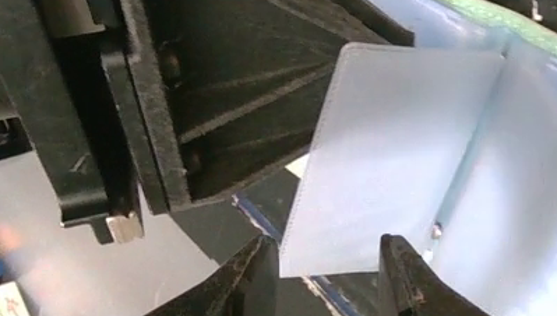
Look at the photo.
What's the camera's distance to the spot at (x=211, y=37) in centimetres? 14.2 cm
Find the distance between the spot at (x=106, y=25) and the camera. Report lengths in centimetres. 12.1 cm
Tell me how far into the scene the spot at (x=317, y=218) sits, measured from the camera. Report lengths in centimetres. 18.3 cm
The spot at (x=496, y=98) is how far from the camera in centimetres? 18.6 cm
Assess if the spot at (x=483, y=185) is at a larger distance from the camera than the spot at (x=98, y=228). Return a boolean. True
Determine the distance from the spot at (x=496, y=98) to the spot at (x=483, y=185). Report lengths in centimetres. 3.1 cm
